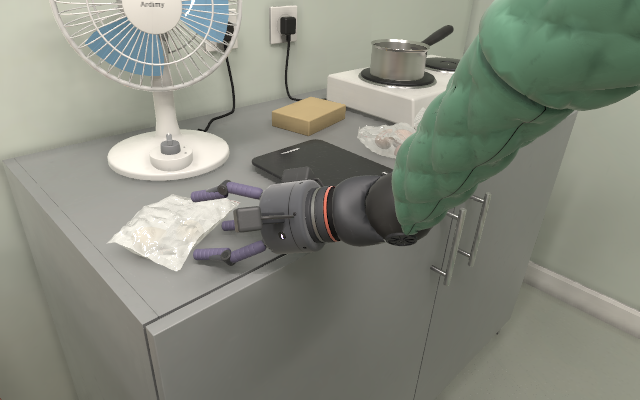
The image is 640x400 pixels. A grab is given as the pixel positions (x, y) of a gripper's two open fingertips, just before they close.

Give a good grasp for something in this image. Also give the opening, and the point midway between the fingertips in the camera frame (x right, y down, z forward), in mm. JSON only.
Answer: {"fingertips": [[173, 224], [205, 247]], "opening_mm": 74, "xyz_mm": [-173, 47, 597]}

